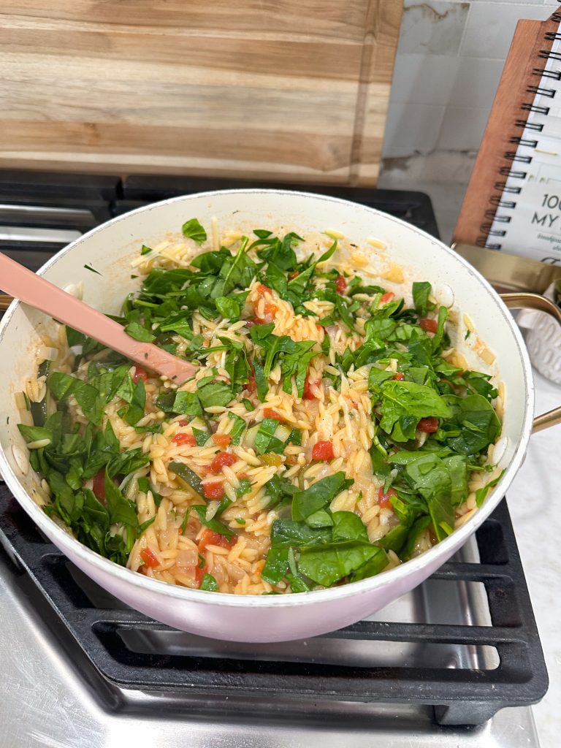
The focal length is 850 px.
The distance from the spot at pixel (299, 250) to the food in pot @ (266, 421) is 133 mm.
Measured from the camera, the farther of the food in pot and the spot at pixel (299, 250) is the spot at pixel (299, 250).
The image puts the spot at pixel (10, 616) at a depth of 461 mm.
